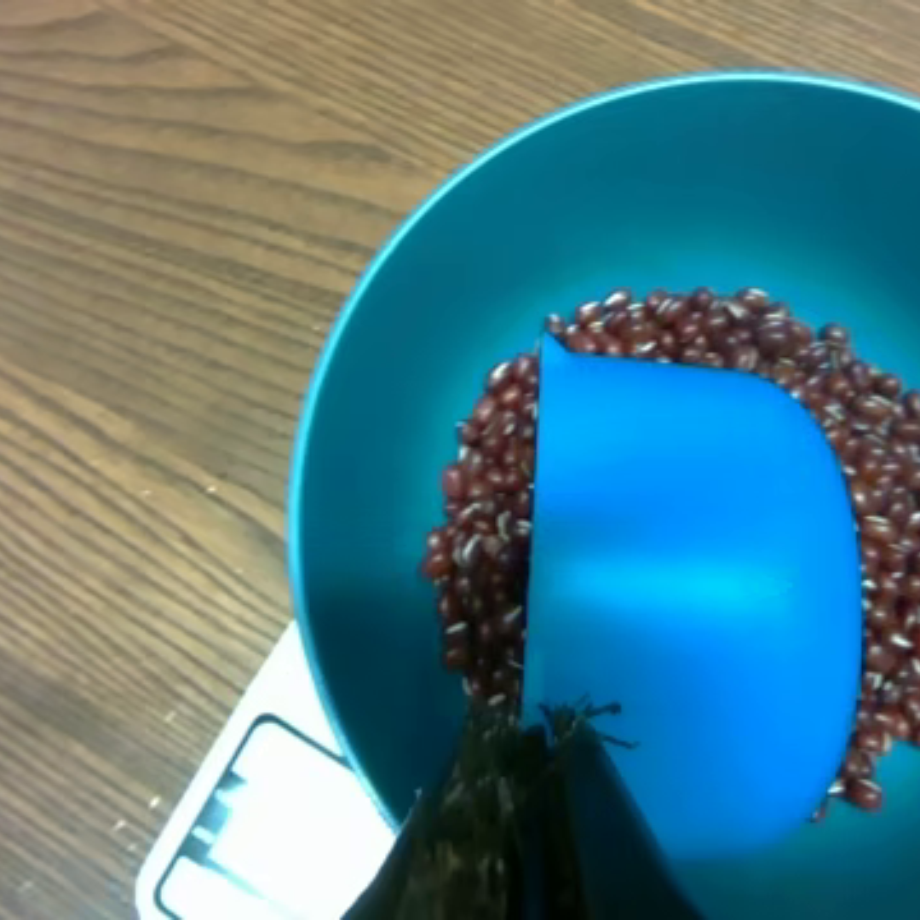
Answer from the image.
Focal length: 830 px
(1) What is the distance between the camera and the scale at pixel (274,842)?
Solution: About 205 millimetres
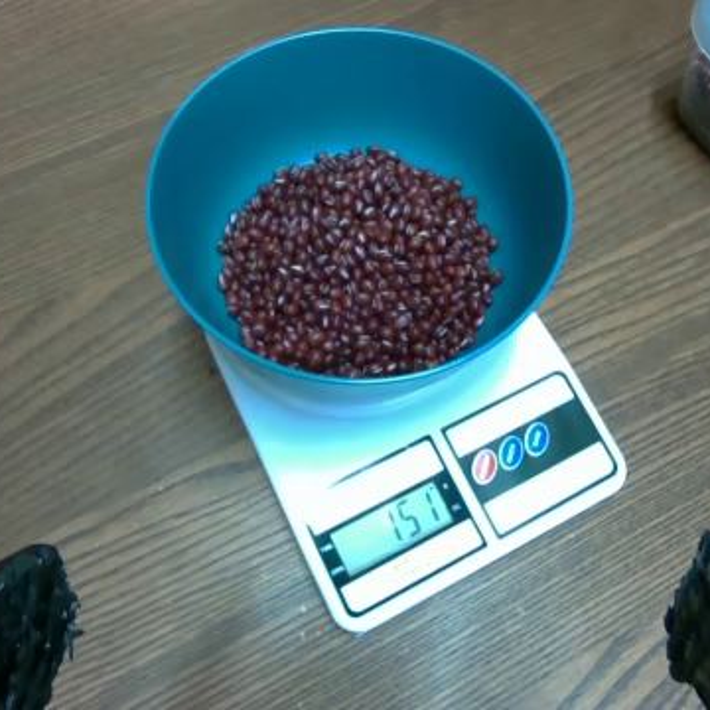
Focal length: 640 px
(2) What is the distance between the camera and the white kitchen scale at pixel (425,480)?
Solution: About 292 millimetres
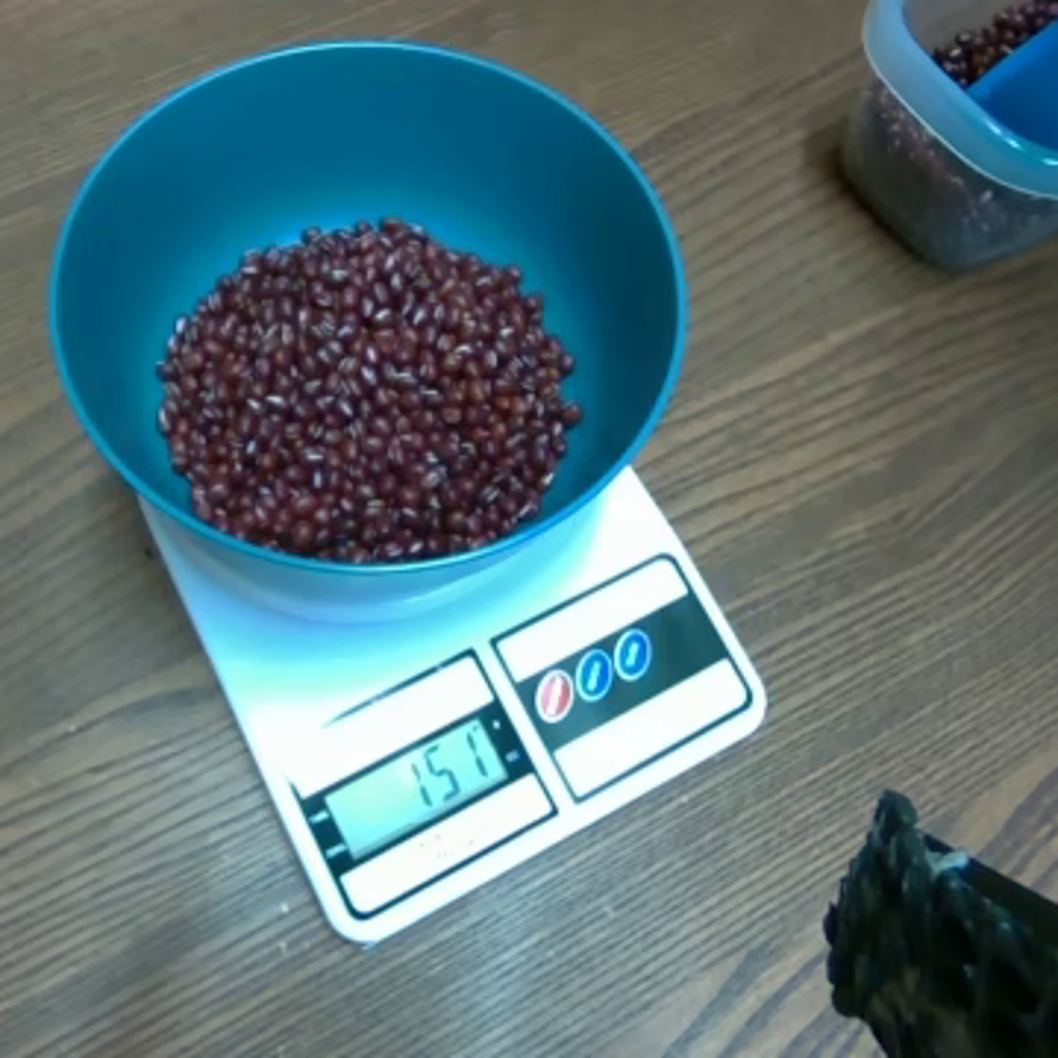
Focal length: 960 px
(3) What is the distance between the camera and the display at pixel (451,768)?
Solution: About 287 millimetres
